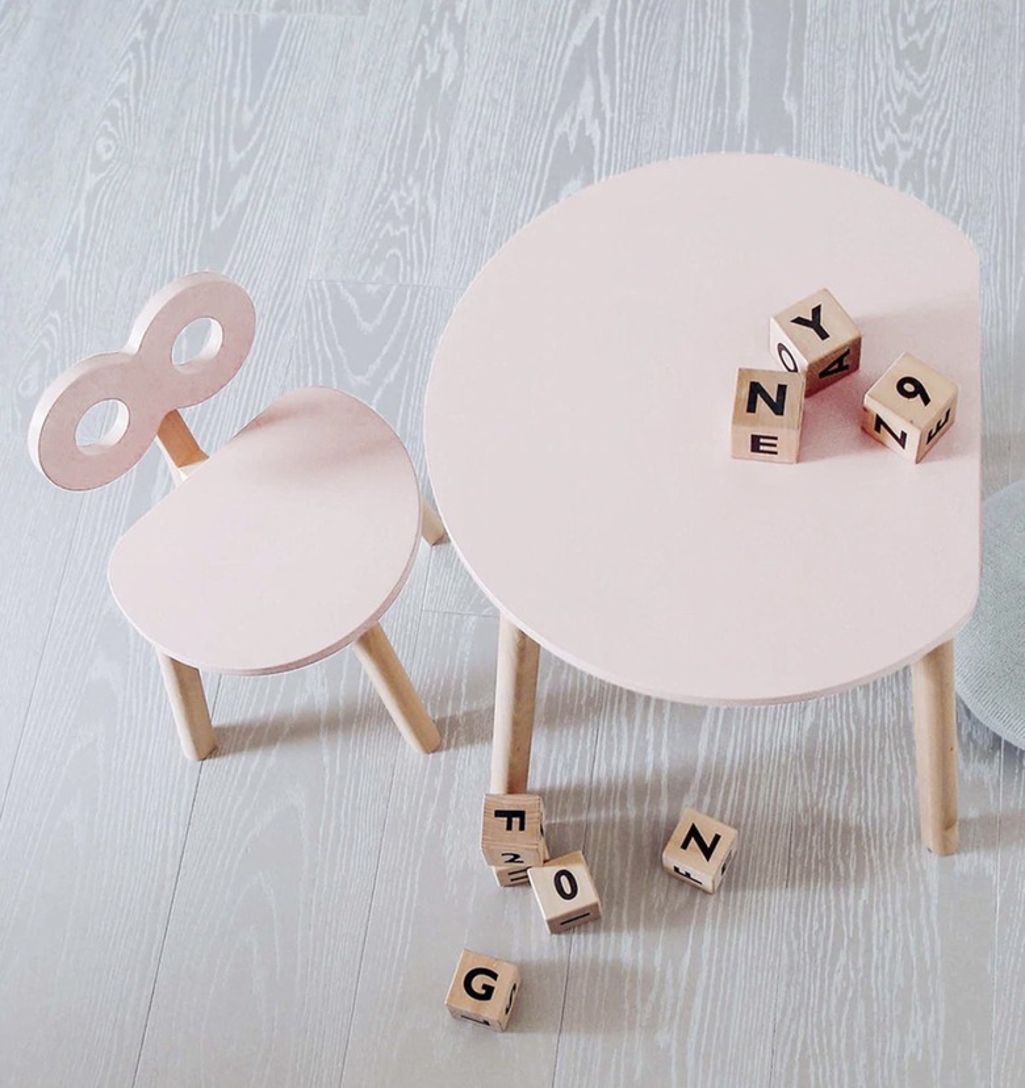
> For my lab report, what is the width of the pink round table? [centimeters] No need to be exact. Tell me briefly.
About 64 cm.
